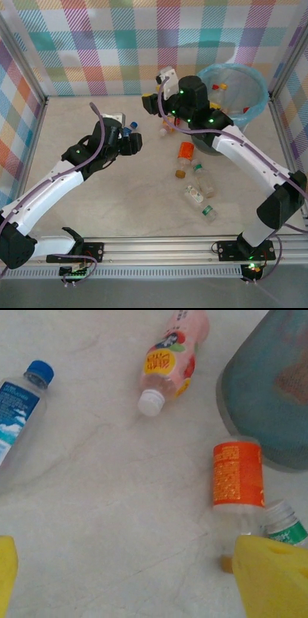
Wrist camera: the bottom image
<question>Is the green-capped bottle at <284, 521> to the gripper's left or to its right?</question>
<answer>For the green-capped bottle at <284, 521>, it's right.</answer>
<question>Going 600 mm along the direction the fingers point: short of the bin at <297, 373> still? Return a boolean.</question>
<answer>False</answer>
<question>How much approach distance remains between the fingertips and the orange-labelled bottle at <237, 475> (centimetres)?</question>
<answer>Approximately 21.5 cm.</answer>
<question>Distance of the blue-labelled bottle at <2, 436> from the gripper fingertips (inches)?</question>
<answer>About 8.9 in straight-line.</answer>
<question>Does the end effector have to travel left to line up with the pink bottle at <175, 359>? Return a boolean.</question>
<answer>False</answer>
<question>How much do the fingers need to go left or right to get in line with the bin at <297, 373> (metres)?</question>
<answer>About 0.187 m to the right.</answer>
